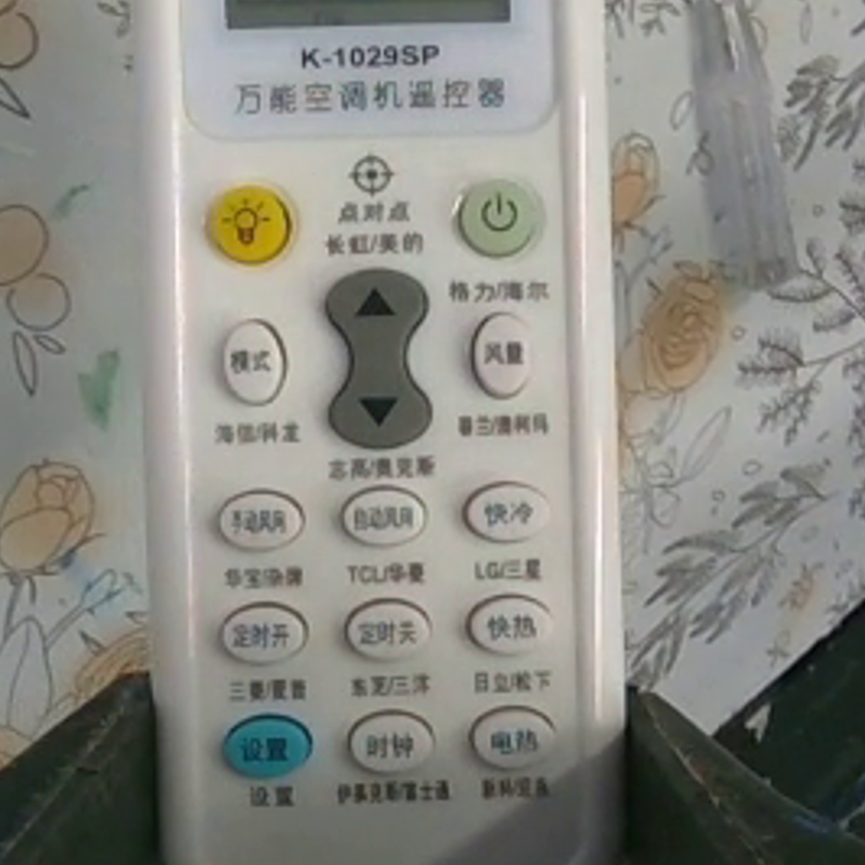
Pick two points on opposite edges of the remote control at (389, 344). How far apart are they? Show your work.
Actual size ~ 4.6 cm
Edge pixels: (152, 351), (611, 338)
Apparent size = sqrt((611 - 152)**2 + (351 - 338)**2) = 459 px
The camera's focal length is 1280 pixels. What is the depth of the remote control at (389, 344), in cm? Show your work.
Distance = focal length * actual size / apparent size = 1280 * 4.6 / 459 = 12.8 cm
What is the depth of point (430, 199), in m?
0.13
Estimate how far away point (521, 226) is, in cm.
12.6
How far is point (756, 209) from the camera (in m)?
0.29
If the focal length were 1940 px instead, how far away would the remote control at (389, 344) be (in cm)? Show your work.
Distance = focal length * actual size / apparent size = 1940 * 4.6 / 459 = 19.4 cm
